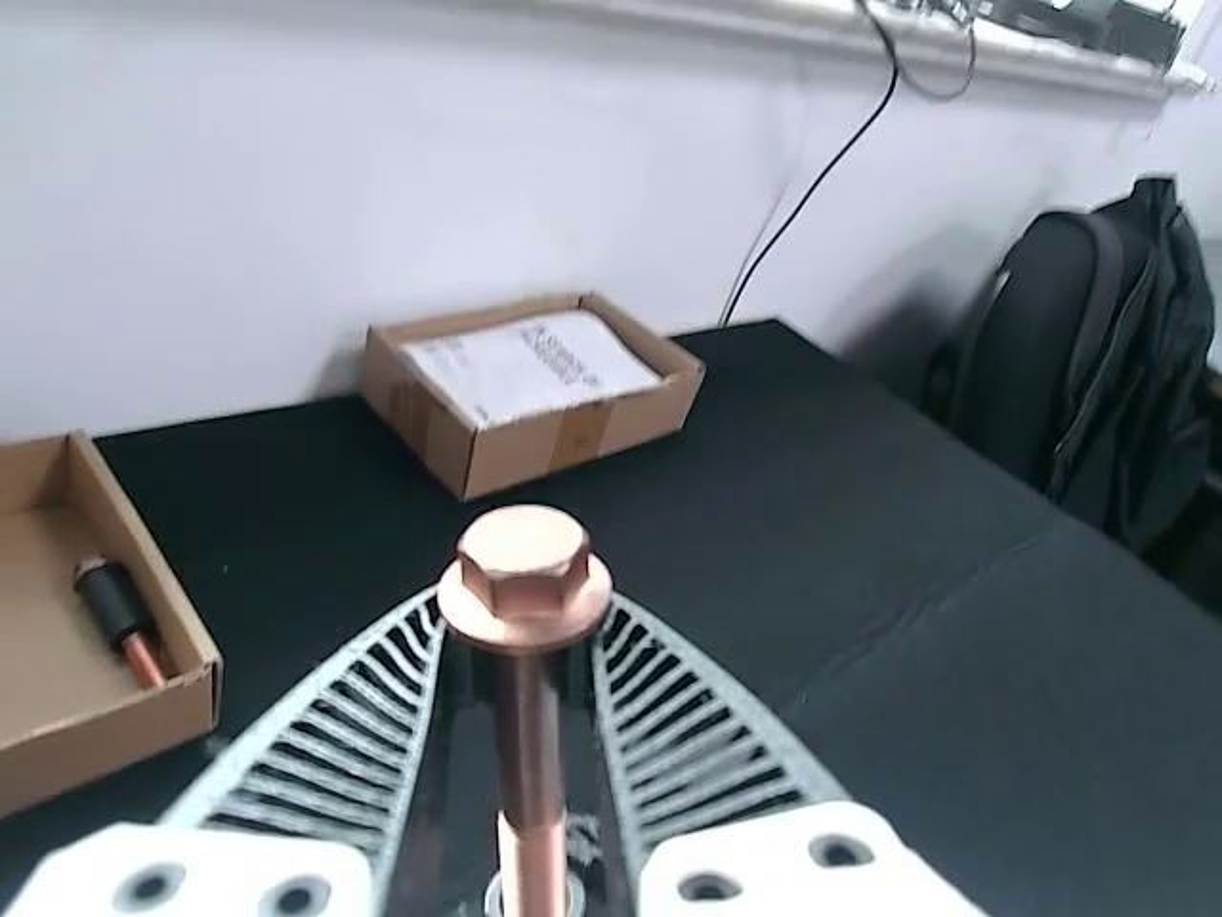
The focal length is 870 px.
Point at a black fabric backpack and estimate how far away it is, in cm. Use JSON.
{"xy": [1072, 377], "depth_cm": 88.0}
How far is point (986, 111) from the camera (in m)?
0.83
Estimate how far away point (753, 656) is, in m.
0.45
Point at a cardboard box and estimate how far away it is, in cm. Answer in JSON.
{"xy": [478, 463], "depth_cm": 45.0}
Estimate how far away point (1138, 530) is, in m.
1.02
